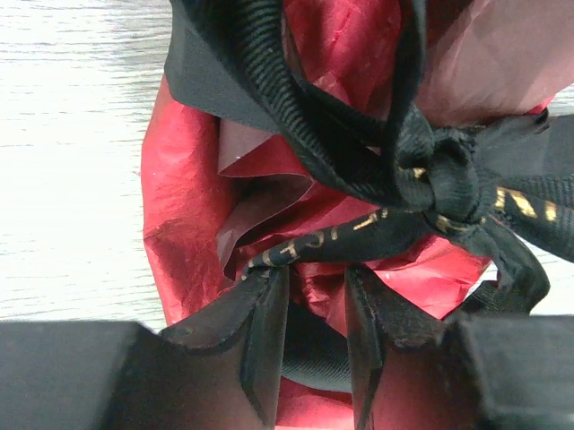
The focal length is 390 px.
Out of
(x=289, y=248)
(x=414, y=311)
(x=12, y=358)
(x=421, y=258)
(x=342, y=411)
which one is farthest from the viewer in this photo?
(x=342, y=411)

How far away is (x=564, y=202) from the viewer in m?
0.084

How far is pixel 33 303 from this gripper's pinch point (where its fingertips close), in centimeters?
10.8

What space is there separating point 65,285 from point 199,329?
10.0 cm

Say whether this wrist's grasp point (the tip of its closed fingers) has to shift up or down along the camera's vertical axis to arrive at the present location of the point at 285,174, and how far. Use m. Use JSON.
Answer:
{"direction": "up", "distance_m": 0.032}

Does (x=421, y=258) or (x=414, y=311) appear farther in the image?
(x=421, y=258)

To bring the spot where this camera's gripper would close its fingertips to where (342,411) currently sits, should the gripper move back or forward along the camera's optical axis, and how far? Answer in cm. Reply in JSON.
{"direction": "forward", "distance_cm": 2.3}

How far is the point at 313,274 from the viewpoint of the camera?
13.2 centimetres

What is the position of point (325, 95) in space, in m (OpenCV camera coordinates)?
(0.010, -0.030, 0.097)

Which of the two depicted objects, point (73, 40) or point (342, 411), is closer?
point (73, 40)

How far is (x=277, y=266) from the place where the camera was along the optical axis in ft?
0.391

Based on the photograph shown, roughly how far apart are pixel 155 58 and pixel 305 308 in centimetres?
10.1

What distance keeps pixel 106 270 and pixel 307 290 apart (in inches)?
3.07

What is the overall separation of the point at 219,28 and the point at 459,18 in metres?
0.051

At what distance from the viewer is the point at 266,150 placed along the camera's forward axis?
0.112 metres

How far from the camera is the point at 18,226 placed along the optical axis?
0.146m

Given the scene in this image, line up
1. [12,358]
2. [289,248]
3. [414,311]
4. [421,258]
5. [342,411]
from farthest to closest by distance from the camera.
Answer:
[342,411] > [421,258] > [289,248] > [414,311] > [12,358]

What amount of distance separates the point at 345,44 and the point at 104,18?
0.259 feet

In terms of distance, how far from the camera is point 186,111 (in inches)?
4.58

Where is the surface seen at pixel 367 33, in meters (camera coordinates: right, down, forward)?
(0.023, -0.052, 0.109)

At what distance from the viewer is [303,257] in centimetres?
11.3

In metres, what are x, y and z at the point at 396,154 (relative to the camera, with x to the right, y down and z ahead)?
(0.026, -0.014, 0.090)

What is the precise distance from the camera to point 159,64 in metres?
0.135

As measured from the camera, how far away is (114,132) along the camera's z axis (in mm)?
140

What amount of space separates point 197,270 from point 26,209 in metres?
0.065

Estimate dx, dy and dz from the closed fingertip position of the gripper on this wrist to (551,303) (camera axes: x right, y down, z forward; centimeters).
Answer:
(12.1, 2.5, 3.2)

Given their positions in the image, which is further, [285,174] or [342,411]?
[342,411]
